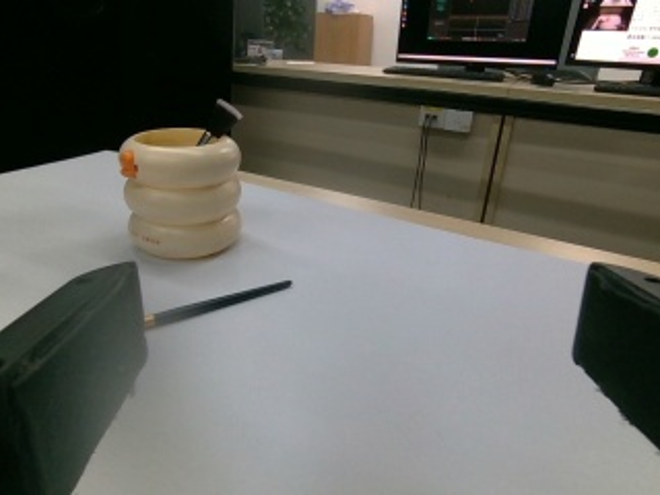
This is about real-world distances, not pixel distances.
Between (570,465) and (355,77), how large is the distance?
3.772 ft

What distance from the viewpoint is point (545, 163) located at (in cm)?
143.0

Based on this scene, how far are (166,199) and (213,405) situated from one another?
188 mm

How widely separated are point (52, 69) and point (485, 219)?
1.48 metres

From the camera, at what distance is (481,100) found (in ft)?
3.59

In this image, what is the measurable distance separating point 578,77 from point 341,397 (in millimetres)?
1792

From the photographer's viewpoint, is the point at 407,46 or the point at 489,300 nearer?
the point at 489,300

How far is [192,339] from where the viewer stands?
292 mm

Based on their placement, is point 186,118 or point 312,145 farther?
point 312,145

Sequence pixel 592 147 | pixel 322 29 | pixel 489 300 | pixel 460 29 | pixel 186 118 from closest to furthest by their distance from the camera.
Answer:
pixel 489 300
pixel 592 147
pixel 186 118
pixel 460 29
pixel 322 29

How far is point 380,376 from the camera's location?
0.888 ft

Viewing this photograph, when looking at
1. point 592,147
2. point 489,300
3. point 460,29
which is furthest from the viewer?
point 460,29

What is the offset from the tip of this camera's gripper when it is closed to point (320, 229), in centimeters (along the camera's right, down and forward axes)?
(-1.6, -2.5, 35.6)

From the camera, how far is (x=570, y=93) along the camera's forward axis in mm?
1087

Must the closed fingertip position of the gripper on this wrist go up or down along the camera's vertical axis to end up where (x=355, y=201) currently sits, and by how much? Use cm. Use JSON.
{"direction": "up", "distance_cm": 7.0}

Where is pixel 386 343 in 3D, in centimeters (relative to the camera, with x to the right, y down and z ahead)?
(3.8, 6.4, 30.2)

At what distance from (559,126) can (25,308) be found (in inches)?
57.68

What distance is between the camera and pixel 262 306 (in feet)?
1.09

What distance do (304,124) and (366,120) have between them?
0.26 m

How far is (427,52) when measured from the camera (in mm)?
1780

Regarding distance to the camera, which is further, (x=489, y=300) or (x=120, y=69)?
(x=120, y=69)

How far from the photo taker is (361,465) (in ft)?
0.70

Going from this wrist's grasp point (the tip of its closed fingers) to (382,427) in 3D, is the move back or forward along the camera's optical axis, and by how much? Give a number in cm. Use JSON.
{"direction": "forward", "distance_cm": 12.2}

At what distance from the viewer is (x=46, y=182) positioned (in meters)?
0.56

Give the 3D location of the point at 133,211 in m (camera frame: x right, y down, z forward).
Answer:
(-0.170, -0.031, 0.380)

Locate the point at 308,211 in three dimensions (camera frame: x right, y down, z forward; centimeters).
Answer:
(-2.6, -4.2, 51.6)

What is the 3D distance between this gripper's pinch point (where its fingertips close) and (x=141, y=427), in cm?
17.4
